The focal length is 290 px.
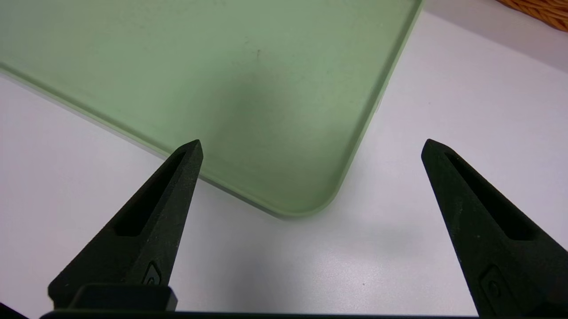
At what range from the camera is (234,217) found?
21.8 cm

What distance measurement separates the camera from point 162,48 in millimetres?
245

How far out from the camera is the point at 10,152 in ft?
0.73

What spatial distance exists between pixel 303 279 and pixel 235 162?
0.333 feet

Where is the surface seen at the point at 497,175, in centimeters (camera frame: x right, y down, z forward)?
(17.1, 1.1, 23.1)

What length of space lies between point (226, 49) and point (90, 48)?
4.59 inches

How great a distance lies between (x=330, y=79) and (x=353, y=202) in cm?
10.5

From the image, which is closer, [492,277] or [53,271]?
[492,277]

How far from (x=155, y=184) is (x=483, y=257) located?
96 millimetres

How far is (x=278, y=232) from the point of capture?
0.22 meters

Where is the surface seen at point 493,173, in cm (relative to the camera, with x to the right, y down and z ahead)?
(16.8, 0.9, 23.1)

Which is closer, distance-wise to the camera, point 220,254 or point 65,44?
point 220,254

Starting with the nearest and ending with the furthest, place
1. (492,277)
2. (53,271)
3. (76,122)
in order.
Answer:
(492,277) → (53,271) → (76,122)

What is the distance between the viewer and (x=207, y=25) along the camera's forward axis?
0.25m

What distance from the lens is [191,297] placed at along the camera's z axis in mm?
204

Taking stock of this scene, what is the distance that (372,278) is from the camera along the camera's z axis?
0.21m

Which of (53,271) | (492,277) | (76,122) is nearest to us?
(492,277)

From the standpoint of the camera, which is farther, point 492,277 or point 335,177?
point 335,177

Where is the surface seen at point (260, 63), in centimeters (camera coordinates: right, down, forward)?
(-2.2, -8.3, 24.5)

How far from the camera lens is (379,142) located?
9.22 inches

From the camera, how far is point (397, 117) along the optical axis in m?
0.24

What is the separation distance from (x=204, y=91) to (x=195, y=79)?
1.3 cm

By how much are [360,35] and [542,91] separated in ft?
0.54
